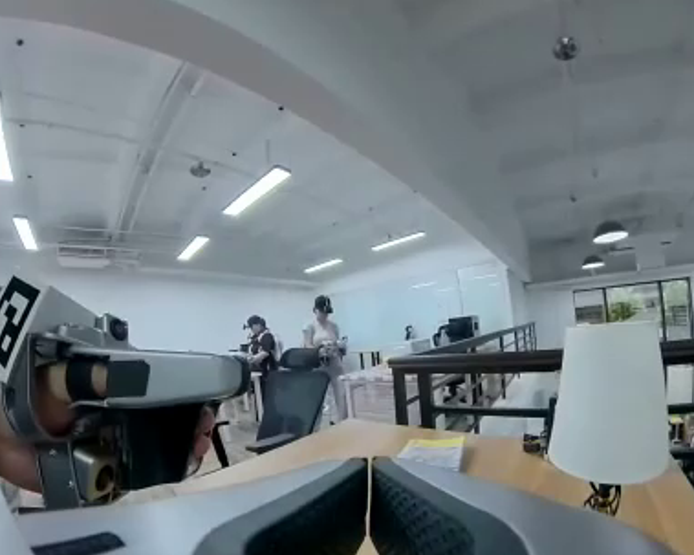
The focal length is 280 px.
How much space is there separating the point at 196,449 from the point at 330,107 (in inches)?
55.66

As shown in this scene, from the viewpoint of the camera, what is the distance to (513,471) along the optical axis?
522 millimetres

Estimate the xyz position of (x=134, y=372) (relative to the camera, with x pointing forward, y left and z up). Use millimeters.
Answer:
(131, 121, -48)

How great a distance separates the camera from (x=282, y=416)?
1483mm

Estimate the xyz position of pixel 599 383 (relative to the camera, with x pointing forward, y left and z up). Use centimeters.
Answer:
(21.5, -27.7, -10.6)

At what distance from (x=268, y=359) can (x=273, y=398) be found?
1551mm

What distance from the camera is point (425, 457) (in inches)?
26.47

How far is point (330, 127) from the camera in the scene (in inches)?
54.26

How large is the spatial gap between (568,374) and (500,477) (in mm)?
476

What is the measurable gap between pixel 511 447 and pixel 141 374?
92.7cm

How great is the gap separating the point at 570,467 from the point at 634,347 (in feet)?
0.51

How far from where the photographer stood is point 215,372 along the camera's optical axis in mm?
150

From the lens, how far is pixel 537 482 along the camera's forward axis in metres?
0.45

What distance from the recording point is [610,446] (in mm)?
180

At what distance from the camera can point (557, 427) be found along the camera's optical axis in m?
0.25

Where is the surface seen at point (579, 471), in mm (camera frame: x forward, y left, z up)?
(195, -258, -207)

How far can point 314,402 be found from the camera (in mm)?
1412
